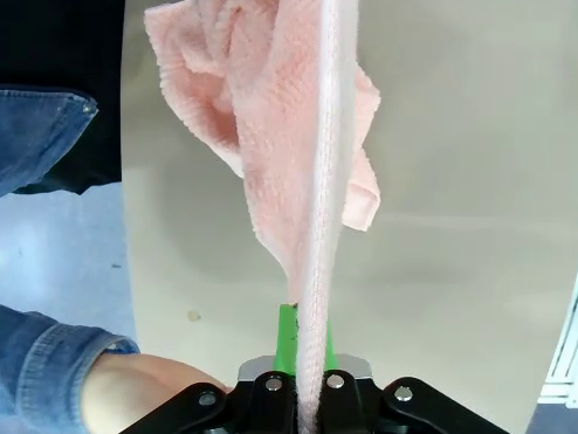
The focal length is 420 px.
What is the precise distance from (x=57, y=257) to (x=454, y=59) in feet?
5.956

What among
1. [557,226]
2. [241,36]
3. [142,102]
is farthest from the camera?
[142,102]

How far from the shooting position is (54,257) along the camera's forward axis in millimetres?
1718

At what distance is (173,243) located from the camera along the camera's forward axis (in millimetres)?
546

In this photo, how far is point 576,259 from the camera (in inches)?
16.92

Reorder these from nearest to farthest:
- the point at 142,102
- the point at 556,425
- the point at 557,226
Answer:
1. the point at 557,226
2. the point at 142,102
3. the point at 556,425

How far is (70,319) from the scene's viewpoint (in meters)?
1.791

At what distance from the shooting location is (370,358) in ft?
1.714

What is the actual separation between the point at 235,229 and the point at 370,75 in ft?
0.797

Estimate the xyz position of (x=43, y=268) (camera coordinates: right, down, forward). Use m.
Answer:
(-1.151, 0.240, 1.754)

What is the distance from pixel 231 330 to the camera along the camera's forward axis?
559mm

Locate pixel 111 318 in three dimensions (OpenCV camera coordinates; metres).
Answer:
(-0.779, 0.444, 1.717)

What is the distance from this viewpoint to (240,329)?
554mm

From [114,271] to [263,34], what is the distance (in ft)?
4.964

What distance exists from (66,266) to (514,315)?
5.854 ft

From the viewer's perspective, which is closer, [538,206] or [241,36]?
[241,36]

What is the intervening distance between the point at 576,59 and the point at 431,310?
1.140 ft

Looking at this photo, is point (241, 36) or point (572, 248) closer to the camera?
point (241, 36)

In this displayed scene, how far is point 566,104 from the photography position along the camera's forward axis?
1.289ft

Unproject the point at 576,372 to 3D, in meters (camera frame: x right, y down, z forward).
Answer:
(0.511, 0.281, 0.600)

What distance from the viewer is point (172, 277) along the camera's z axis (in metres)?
0.560

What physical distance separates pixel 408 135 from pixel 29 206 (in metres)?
1.808

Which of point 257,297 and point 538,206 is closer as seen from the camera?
point 538,206
